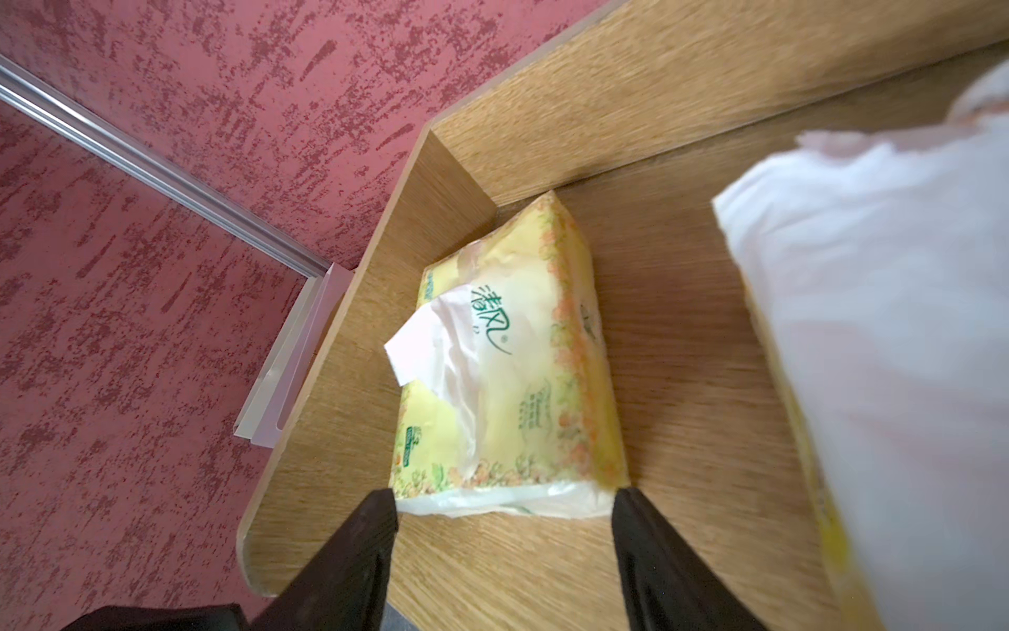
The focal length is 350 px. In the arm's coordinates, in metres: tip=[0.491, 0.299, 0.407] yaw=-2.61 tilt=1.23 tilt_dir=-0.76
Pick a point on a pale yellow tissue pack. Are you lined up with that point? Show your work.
Pale yellow tissue pack: pixel (516, 448)
Spot straight below the gripper: (609, 543)
Offset right in the image ≈ -0.010 m
Offset up in the image ≈ 0.024 m
Image right, in the arm's axes = (cos(yaw), sin(yaw)) = (cos(-2.61), sin(-2.61)) = (-0.862, -0.507)
Image up, in the arm's axes = (-sin(yaw), cos(yaw)) = (0.507, -0.862)
Move = offset right × image right + offset up × image up = -0.010 × (-0.862, -0.507) + 0.024 × (0.507, -0.862) = (0.021, -0.016) m
Goal = tip + move = (0.491, 0.299) + (0.021, -0.016) = (0.512, 0.283) m
Length of the move = √(0.021² + (-0.016)²) = 0.026 m
Lined up (within 0.02 m)? 0.026 ≥ 0.02, so no
